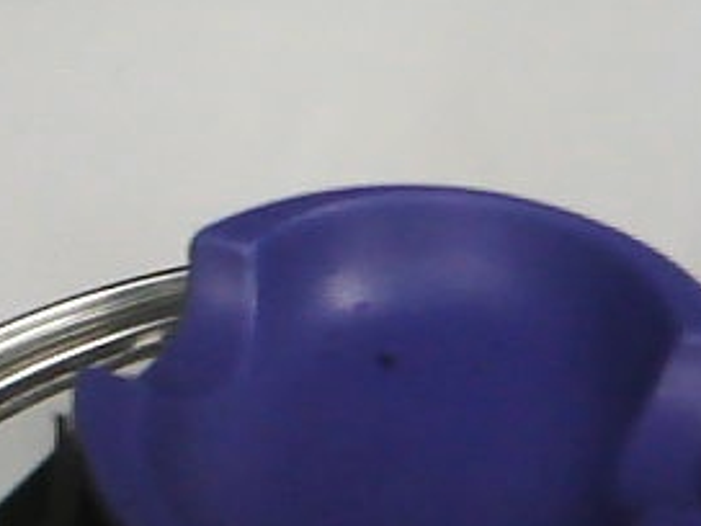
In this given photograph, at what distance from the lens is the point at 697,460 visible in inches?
4.47

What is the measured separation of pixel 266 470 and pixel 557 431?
0.027 meters

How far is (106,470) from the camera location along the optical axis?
0.354 ft

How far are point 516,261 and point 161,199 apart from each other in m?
0.386

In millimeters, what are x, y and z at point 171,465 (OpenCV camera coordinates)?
(-15, 17, 114)

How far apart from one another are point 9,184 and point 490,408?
1.271 ft

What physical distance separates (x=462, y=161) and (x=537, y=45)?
2.43 inches

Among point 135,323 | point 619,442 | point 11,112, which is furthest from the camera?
point 11,112

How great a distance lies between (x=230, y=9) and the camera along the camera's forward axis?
49.1 centimetres

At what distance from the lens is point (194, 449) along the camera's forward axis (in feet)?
0.385

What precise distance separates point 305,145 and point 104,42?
0.096 meters

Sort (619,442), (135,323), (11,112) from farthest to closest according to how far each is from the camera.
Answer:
(11,112), (135,323), (619,442)

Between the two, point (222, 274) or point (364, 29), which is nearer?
point (222, 274)

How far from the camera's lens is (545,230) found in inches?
5.41

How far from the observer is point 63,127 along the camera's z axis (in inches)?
18.99

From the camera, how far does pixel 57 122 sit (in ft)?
1.576

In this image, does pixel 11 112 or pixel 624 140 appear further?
pixel 624 140

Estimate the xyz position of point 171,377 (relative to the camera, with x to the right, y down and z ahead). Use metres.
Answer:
(-0.017, 0.011, 0.123)

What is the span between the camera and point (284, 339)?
13.0cm

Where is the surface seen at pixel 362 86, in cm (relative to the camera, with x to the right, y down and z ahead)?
(0.5, -7.4, 52.8)

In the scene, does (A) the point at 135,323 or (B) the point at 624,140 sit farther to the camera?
(B) the point at 624,140

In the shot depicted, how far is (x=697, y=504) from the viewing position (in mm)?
112
